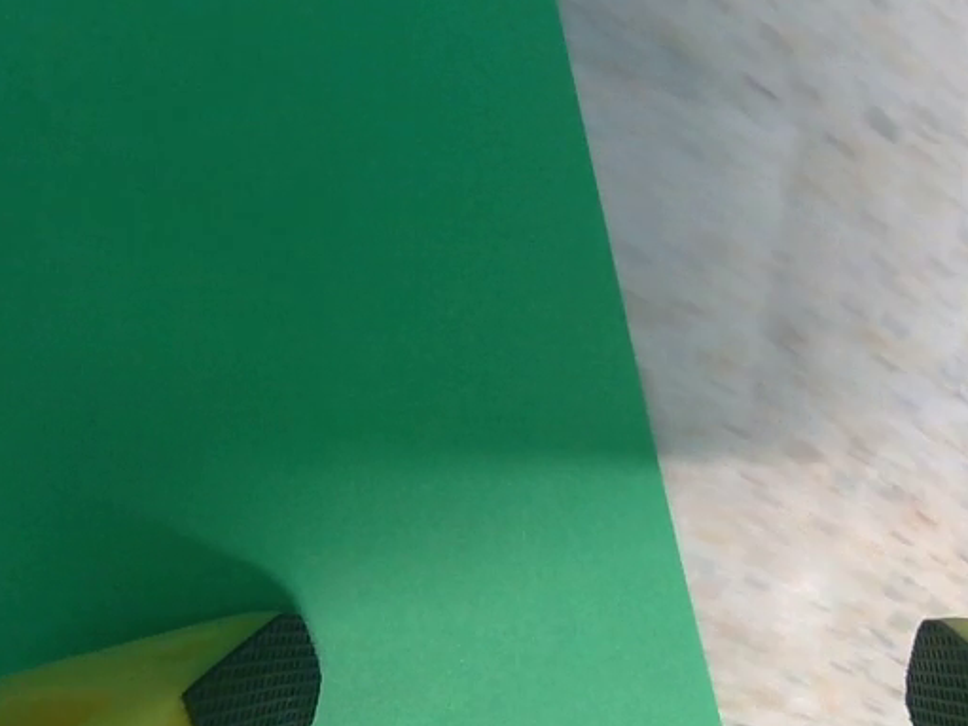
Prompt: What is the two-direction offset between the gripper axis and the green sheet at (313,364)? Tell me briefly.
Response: 3.4cm left and 3.6cm up should do it.

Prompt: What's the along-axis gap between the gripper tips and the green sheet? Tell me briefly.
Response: 0.8cm in the pointing direction.

